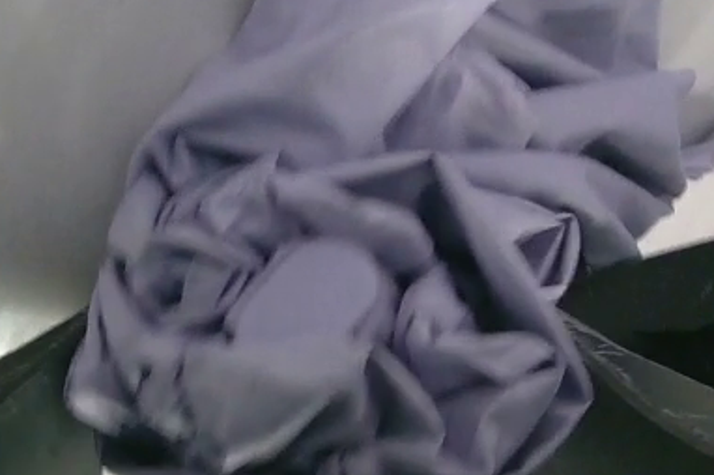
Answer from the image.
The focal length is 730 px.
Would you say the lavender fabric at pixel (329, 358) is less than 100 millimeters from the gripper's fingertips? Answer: Yes
